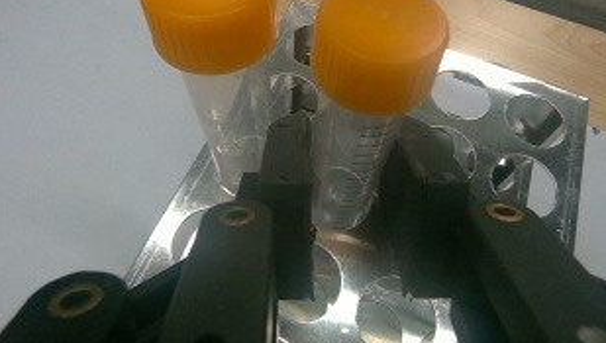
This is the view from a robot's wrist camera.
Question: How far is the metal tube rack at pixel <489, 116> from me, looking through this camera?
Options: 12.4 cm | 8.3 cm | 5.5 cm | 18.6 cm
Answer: 12.4 cm

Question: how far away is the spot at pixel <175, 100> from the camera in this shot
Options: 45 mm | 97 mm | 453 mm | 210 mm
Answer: 210 mm

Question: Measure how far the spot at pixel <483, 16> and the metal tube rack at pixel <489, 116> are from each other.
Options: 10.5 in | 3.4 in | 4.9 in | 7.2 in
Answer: 7.2 in

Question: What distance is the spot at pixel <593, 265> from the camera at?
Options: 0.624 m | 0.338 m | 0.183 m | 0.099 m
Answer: 0.183 m

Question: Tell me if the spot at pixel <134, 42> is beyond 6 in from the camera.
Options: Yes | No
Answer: Yes

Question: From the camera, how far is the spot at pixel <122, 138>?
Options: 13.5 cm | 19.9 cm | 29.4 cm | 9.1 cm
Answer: 19.9 cm

